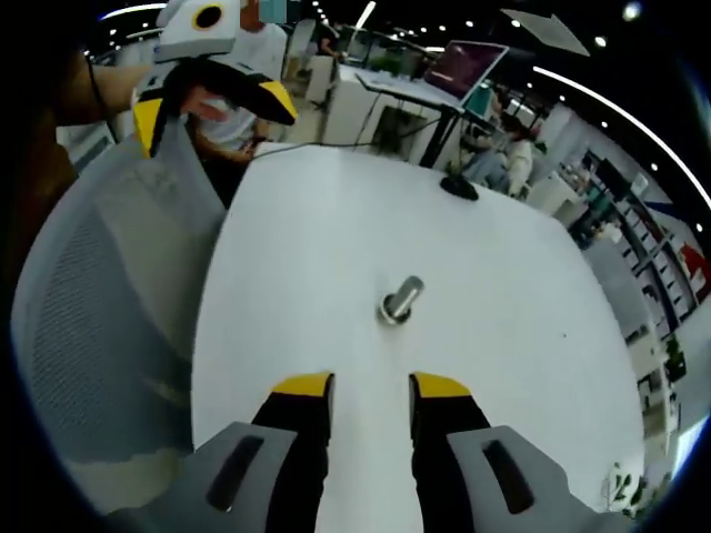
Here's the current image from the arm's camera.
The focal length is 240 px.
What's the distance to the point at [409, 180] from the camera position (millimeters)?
about 480 millimeters

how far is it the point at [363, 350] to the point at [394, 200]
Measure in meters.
about 0.282 meters

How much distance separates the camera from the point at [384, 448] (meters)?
about 0.170 meters

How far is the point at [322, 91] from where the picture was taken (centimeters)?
about 274.7 centimeters

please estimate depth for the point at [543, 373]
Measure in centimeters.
about 26.5 centimeters

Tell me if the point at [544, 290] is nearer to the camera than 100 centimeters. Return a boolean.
true

